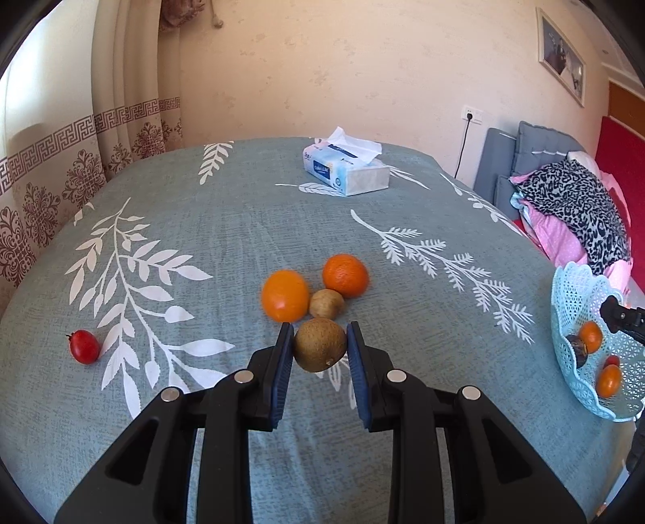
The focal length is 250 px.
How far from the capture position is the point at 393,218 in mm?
317

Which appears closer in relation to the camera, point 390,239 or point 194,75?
point 390,239

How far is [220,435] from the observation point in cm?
4.8

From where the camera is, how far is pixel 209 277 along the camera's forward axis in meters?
0.218

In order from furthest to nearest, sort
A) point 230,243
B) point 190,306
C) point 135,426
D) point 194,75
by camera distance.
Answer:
point 194,75 → point 230,243 → point 190,306 → point 135,426

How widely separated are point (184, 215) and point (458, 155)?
1504mm

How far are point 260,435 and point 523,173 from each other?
178.0 centimetres

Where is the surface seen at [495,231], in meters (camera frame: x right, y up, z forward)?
(0.275, 0.055, 0.316)

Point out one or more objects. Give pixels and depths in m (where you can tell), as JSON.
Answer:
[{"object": "red tomato", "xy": [84, 346]}, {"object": "brown kiwi", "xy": [319, 348], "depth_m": 0.108}, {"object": "grey-green leaf-print tablecloth", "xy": [201, 225], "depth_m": 0.276}, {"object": "tissue box", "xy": [346, 171], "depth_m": 0.326}]

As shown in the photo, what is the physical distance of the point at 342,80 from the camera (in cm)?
88.6

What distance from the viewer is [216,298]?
0.201 metres

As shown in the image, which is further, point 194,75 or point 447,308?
point 194,75

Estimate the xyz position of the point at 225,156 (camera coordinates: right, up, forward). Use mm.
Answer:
(-185, 214, 427)

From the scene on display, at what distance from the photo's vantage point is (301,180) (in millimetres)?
385

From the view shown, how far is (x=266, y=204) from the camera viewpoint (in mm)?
316

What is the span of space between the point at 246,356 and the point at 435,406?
5.39 inches

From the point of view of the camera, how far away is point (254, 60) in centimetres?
75.3

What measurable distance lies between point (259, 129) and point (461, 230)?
0.975 meters
